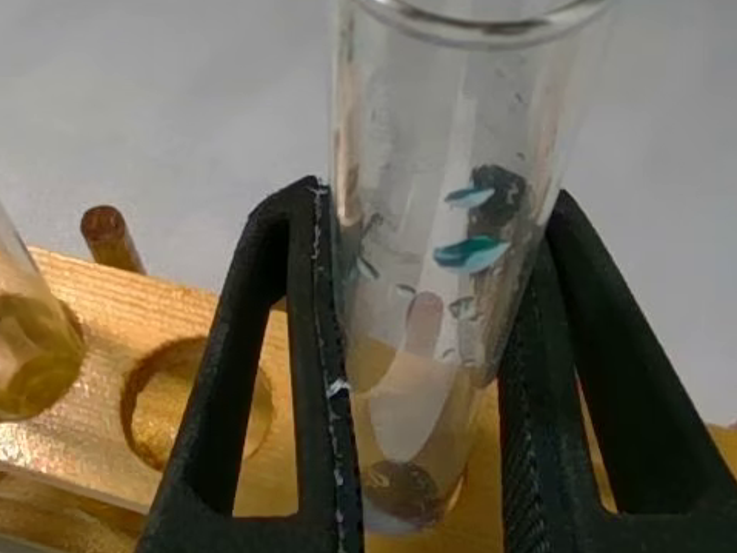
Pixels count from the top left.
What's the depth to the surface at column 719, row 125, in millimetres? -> Looks like 285 millimetres.
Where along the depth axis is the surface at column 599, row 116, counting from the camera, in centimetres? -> Looks like 28.5 centimetres.
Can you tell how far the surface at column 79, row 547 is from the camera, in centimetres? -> Close to 21.1 centimetres.
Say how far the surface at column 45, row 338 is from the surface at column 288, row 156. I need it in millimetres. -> 140 millimetres or so.
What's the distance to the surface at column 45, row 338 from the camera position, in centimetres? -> About 14.4 centimetres.
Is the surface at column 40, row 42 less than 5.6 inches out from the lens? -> No
